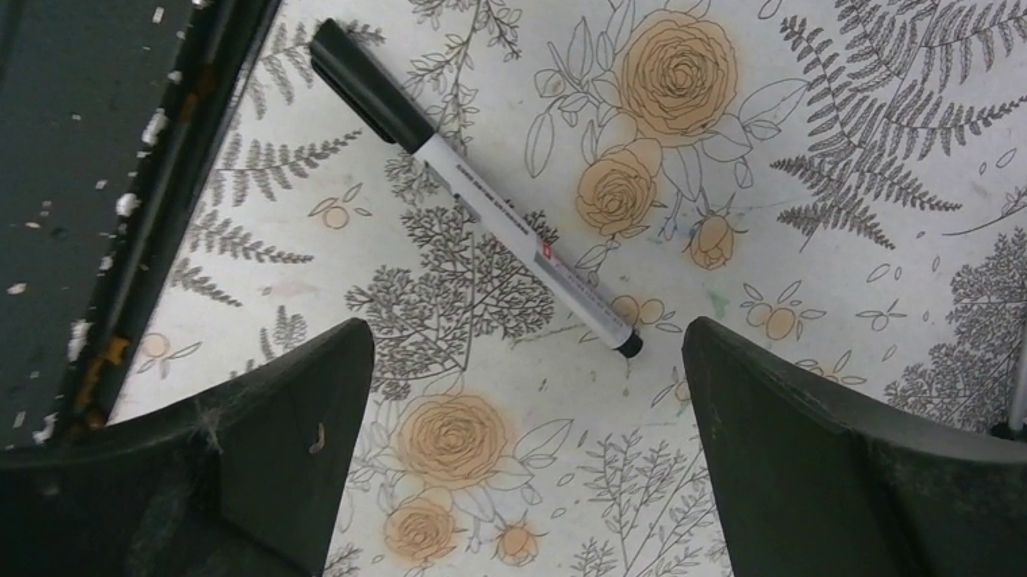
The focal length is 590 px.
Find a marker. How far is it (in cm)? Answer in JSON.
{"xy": [346, 69], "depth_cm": 16.3}
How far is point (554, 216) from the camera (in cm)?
19.3
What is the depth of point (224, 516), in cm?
7.8
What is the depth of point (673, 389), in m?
0.220
